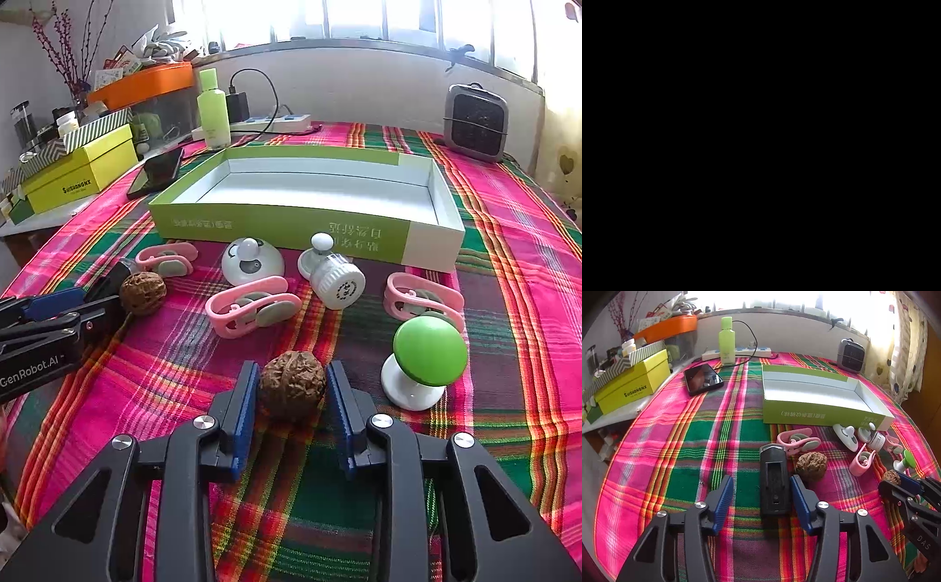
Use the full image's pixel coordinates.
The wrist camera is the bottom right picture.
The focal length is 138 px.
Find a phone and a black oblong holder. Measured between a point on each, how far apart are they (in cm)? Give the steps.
Phone: at (703, 379), depth ≈ 26.2 cm
Black oblong holder: at (774, 481), depth ≈ 10.8 cm
Gap across the image ≈ 22.1 cm
Depth gap = 26.2 - 10.8 = 15.4 cm
Distance = √(gap across the image² + depth gap²) = √(22.1² + 15.4²) = 26.9 cm
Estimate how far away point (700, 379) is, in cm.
26.1
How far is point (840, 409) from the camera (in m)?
0.16
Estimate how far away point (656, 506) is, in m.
0.10
